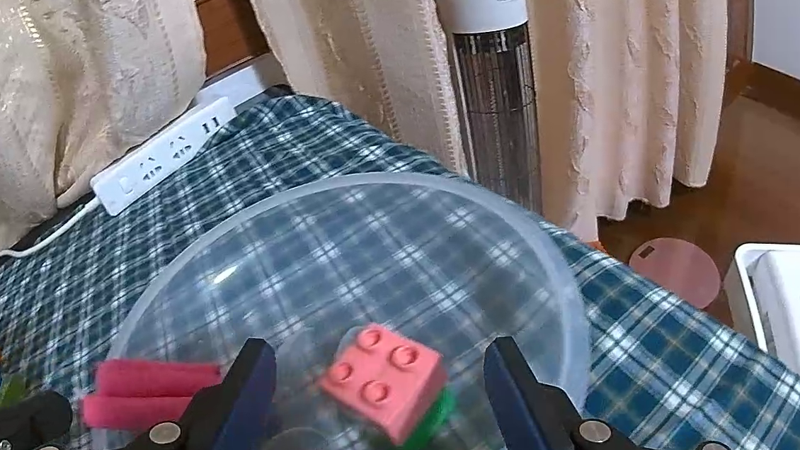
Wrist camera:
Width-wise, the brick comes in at 3.8cm.
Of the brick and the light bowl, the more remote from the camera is the light bowl.
